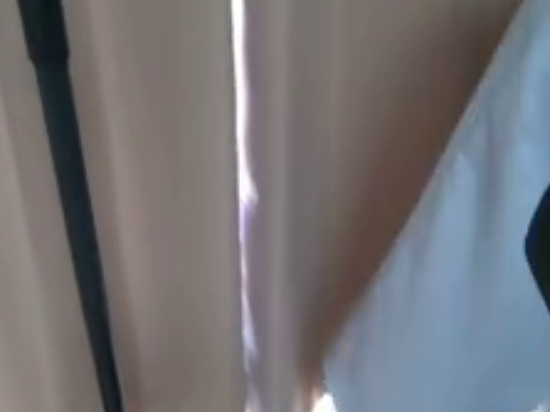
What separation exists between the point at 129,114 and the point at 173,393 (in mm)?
428

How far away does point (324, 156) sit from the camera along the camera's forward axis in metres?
0.865

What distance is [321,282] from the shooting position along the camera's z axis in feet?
3.205

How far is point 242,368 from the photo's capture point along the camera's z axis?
3.357 ft

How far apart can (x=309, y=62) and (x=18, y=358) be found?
50.0 centimetres

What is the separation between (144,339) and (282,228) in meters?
0.249

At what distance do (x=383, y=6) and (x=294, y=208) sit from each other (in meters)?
0.234

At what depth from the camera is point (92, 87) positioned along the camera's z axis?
0.779 m

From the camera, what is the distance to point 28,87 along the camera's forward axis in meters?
0.727

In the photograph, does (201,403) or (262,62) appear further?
(201,403)

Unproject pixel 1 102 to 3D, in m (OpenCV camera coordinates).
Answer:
(-0.250, -0.095, 0.719)

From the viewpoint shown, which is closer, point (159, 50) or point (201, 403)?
point (159, 50)

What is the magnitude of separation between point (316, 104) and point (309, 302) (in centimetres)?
27.4

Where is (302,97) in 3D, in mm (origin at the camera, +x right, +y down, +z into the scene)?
(23, -106, 813)

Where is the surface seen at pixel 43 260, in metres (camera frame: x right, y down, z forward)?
(-0.250, 0.057, 0.848)

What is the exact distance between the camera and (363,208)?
3.023 feet

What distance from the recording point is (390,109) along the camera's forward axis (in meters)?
0.850

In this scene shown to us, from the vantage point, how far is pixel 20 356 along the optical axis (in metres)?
0.955

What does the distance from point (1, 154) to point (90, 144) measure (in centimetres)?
9.3

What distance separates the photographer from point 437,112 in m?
0.867
